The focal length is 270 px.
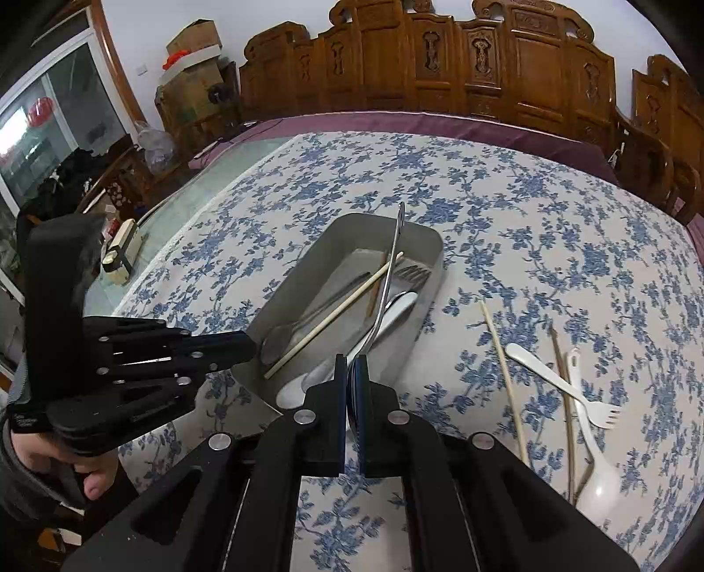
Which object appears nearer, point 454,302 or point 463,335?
point 463,335

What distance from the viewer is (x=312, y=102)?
47.80 inches

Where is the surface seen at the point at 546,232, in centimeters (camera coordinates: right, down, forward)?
(26.1, -8.6, 28.6)

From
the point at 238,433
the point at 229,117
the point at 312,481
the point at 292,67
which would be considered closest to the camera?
the point at 312,481

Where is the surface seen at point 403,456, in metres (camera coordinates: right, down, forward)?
(0.015, 0.045, 0.066)

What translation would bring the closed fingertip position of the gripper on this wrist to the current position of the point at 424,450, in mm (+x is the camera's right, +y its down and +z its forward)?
(19, 5, -66)

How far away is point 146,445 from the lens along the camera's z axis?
21.8cm

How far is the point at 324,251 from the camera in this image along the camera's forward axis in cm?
28.7

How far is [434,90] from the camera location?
2.894 ft

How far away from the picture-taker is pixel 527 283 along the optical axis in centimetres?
25.1

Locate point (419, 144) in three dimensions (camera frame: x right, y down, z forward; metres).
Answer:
(0.145, -0.318, 0.490)

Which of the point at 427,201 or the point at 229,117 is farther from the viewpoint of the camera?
the point at 229,117

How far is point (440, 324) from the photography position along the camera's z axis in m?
0.25

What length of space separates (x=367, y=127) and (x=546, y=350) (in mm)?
1002

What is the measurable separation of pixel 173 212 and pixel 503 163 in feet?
2.52

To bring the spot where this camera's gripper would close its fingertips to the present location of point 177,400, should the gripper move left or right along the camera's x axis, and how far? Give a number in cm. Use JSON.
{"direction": "left", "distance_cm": 8.8}

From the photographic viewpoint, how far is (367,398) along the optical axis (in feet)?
0.30

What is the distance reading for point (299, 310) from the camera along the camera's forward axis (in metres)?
0.28

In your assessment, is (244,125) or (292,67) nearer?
(292,67)

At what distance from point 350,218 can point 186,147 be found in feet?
5.64

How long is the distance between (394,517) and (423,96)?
4.385 feet

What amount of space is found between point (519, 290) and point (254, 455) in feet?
0.92

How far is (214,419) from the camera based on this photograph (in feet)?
0.76

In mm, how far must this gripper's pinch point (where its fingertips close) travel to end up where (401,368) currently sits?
113

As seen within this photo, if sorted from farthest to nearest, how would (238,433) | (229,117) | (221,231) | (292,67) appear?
(229,117), (292,67), (221,231), (238,433)

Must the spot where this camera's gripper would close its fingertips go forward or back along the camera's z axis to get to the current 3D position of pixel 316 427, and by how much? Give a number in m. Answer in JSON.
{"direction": "back", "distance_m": 0.052}

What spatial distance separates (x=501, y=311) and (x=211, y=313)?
0.34 meters
